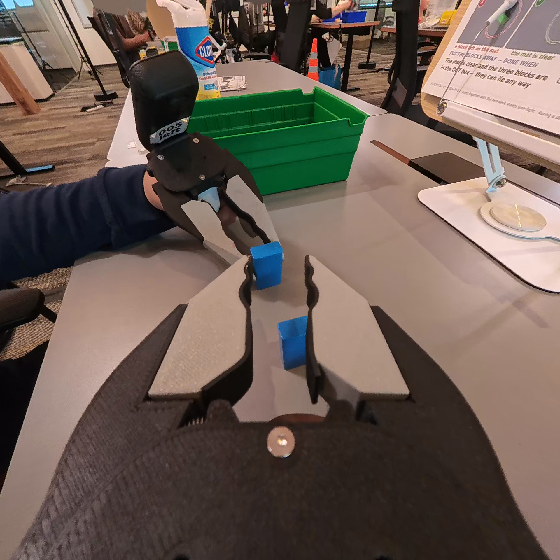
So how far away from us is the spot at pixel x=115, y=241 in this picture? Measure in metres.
The spot at pixel x=115, y=241 sits about 0.314 m away.
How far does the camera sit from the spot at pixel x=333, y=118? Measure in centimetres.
Somewhere near 43.9 cm.
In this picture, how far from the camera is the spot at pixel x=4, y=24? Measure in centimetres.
Close to 383.3 cm.
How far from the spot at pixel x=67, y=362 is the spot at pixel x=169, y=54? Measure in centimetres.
It comes to 27.4 cm.
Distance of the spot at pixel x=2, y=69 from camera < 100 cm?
no
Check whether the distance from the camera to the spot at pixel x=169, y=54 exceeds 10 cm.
yes
